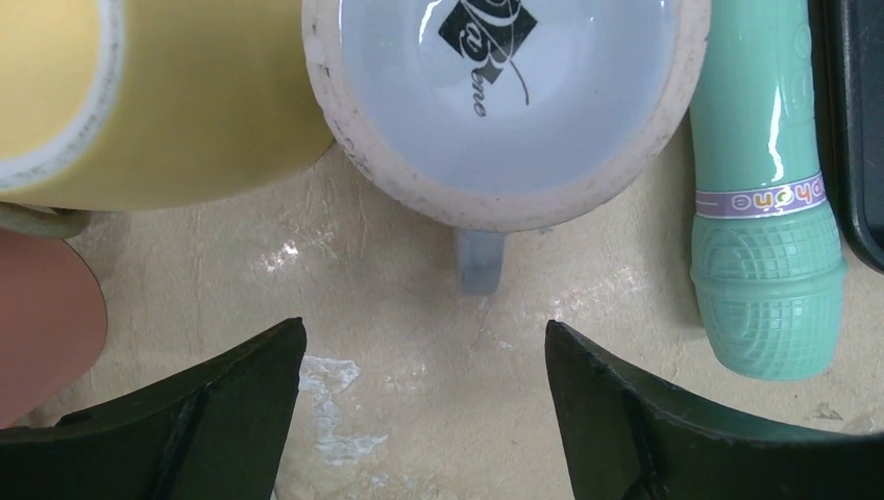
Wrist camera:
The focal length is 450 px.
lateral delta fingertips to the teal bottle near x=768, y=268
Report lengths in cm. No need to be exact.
right: 11
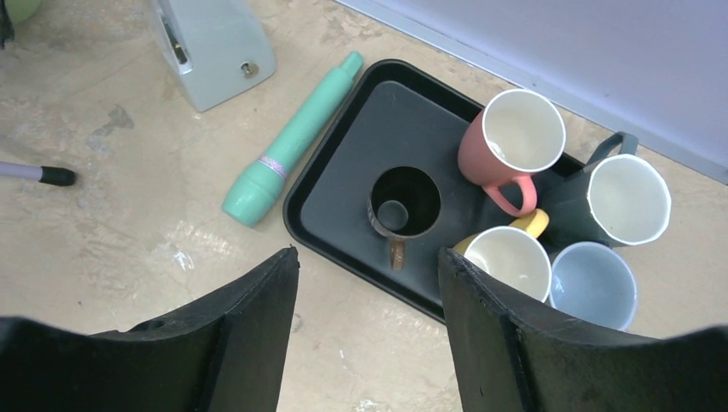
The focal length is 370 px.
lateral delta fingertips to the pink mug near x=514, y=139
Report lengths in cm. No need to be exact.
right: 16
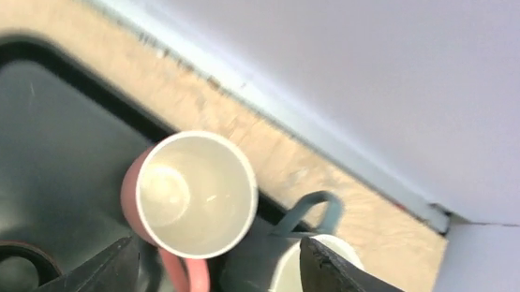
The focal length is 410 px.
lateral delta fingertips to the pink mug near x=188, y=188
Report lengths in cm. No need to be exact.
left: 3
